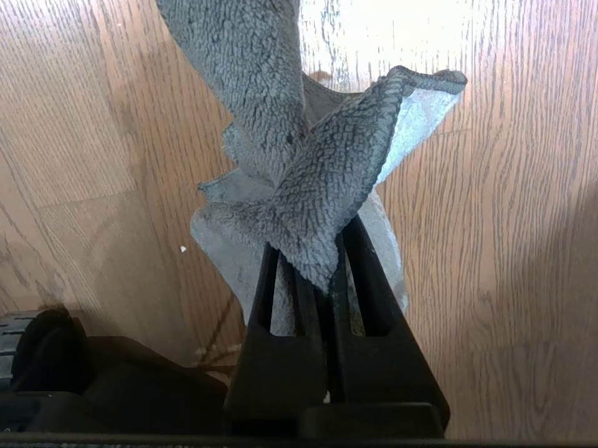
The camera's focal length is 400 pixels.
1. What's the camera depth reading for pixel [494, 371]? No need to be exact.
about 601 mm
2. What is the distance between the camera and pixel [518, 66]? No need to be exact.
about 417 mm
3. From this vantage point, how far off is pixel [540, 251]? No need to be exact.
about 512 mm
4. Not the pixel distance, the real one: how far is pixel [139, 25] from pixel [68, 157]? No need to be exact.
about 167 mm
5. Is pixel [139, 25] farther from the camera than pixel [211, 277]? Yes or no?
no
